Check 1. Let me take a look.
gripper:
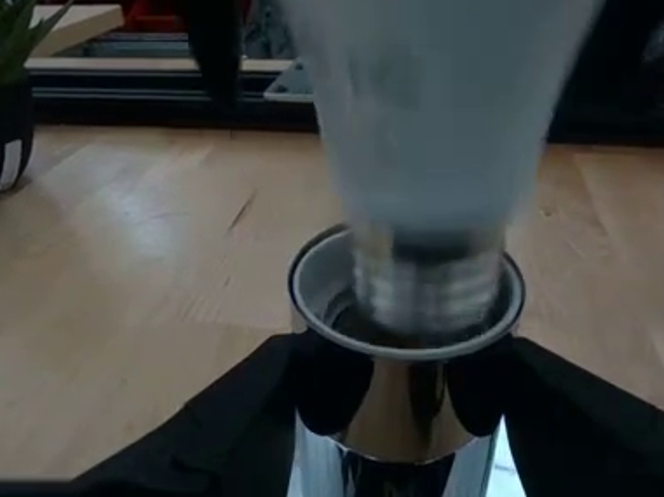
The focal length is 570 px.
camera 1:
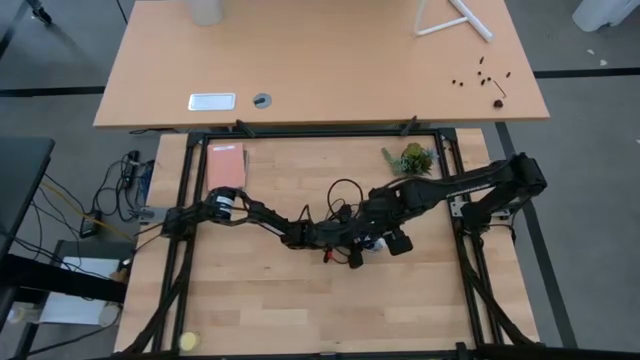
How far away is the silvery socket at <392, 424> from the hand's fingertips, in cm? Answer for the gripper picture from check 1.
About 2.4 cm.
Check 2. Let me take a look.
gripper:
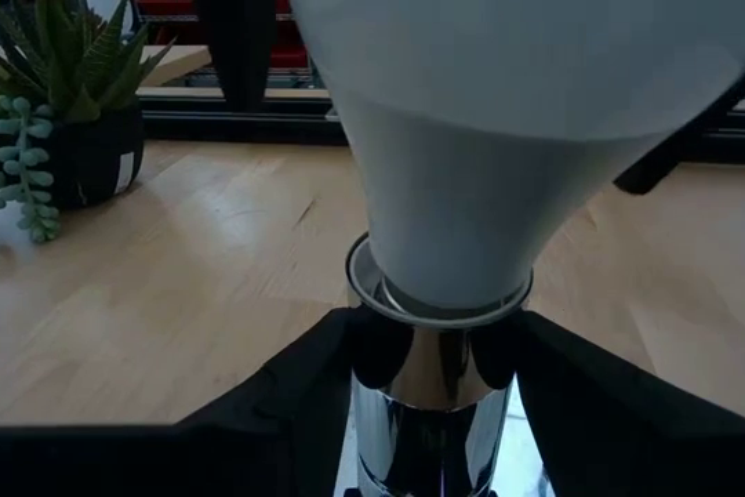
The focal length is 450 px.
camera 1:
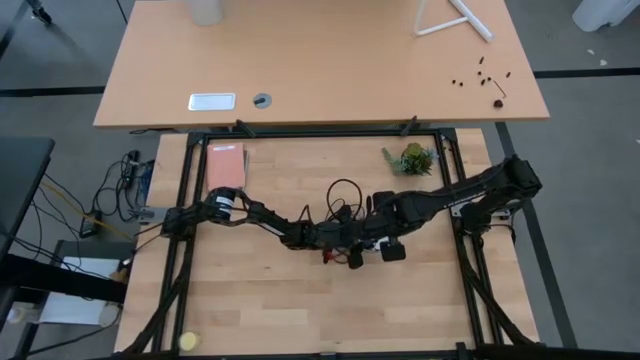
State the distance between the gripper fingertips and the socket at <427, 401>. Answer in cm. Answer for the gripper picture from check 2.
About 2.4 cm.
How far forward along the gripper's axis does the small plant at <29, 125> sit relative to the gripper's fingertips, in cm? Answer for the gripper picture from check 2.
About 14.9 cm.
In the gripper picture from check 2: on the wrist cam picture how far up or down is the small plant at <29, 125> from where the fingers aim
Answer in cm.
Up 3.8 cm.
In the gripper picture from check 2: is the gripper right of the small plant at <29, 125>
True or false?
True.
